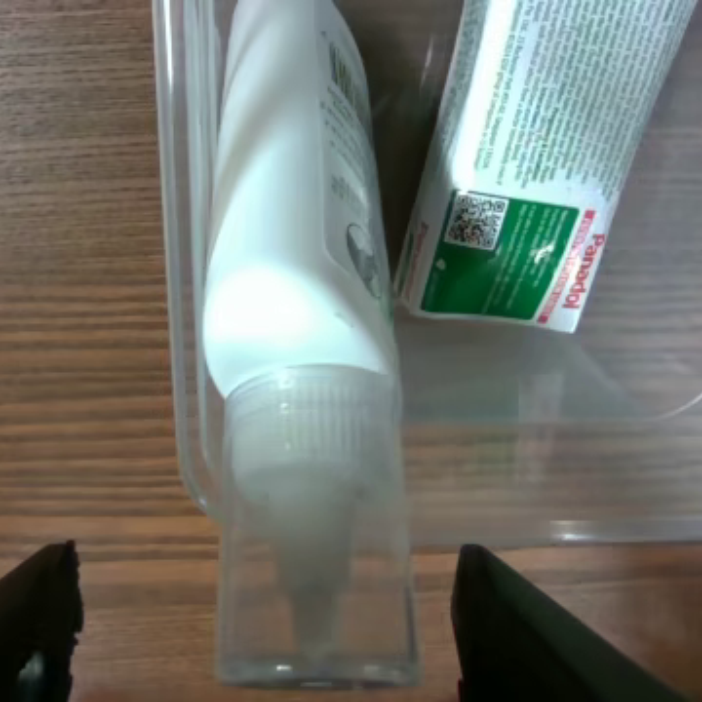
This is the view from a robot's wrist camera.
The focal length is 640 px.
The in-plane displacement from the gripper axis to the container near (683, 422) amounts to 152mm right and 52mm down.
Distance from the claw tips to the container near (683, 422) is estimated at 204mm.
